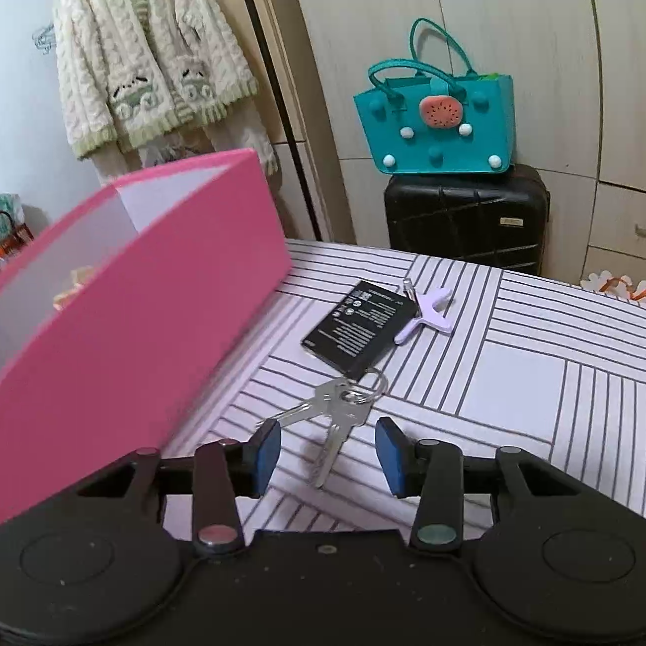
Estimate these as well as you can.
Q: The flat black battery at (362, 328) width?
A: 2.6 inches
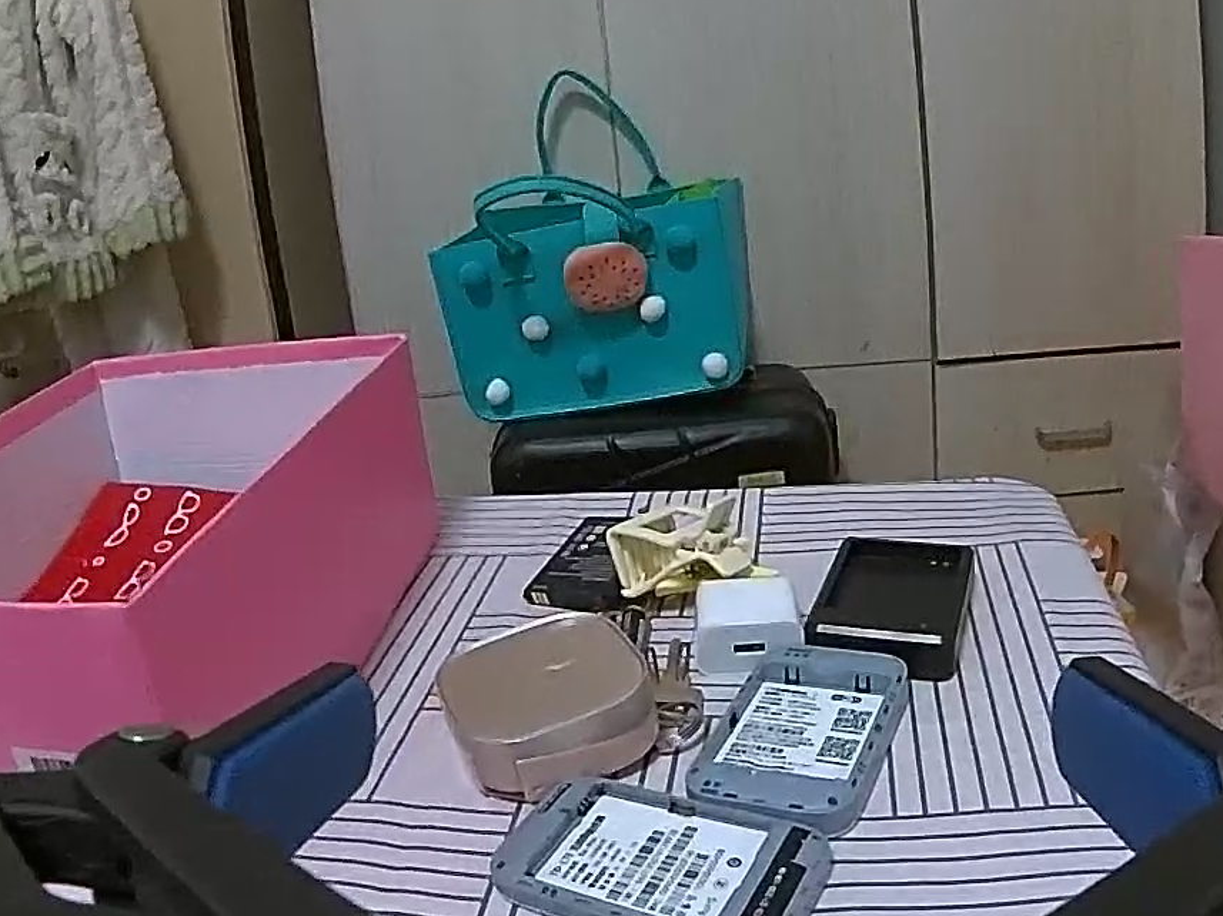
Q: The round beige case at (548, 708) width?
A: 2.8 inches
